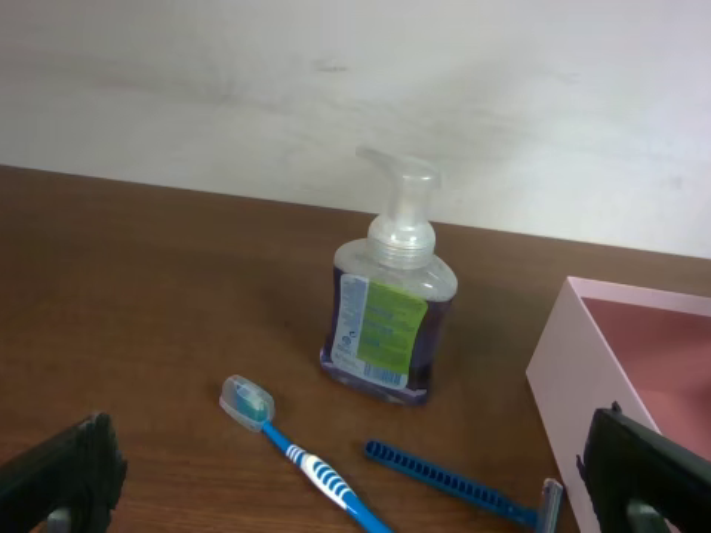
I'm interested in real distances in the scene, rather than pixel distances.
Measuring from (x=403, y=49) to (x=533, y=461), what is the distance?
0.435 meters

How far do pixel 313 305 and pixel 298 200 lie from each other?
0.234 meters

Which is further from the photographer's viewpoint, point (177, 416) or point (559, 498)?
point (177, 416)

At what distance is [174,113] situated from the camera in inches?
22.64

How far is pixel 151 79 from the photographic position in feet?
1.824

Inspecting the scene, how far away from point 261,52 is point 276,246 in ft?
0.724

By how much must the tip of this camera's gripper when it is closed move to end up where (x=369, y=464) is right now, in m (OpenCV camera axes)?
(0.009, 0.087, 0.198)

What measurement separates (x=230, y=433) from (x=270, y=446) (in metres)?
0.027

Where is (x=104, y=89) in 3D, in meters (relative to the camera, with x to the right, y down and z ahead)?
(-0.295, -0.208, 0.563)

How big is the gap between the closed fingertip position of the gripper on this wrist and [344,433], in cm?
22.9

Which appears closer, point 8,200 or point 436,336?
point 436,336

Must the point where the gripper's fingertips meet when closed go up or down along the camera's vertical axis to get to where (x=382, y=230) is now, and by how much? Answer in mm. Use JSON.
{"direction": "up", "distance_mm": 56}

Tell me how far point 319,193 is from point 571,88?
0.323 meters

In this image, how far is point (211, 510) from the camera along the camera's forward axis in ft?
0.833

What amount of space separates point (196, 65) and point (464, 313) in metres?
0.405

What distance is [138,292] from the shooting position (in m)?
0.415

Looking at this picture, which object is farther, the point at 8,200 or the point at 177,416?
the point at 8,200

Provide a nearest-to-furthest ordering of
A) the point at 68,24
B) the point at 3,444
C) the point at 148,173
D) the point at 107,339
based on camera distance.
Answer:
the point at 3,444
the point at 107,339
the point at 68,24
the point at 148,173

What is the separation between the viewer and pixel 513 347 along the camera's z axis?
0.417 meters

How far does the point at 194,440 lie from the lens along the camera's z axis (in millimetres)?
291

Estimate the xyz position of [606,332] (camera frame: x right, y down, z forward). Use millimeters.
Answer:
(187, 49, 356)

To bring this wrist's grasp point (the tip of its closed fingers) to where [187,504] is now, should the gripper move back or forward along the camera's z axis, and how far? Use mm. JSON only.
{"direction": "forward", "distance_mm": 160}

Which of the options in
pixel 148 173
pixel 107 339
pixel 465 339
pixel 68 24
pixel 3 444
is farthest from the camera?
pixel 148 173

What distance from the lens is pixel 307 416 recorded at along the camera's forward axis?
320 mm

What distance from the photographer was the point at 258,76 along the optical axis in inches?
21.74

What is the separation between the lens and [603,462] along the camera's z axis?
8.8cm

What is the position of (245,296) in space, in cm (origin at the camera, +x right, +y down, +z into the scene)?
(-9.9, 2.7, 43.2)
